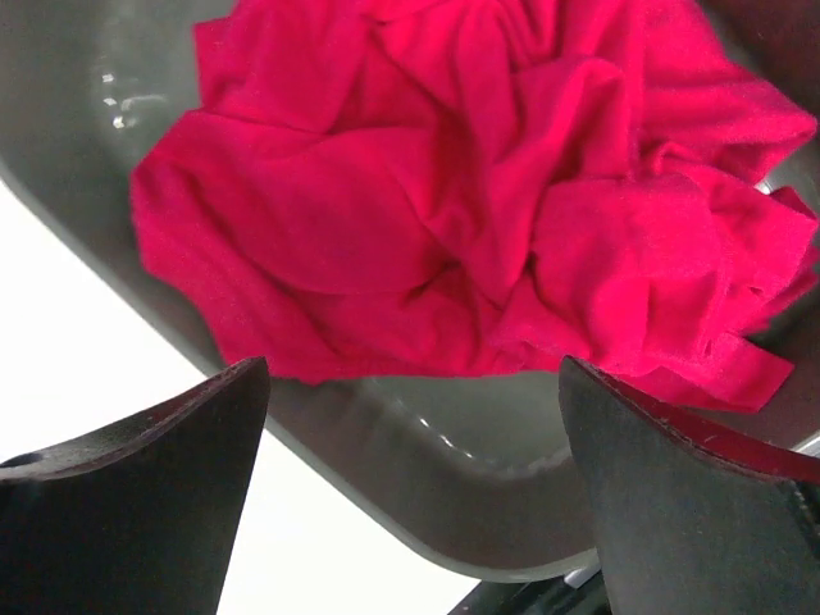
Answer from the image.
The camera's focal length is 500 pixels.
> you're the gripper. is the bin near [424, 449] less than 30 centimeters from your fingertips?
yes
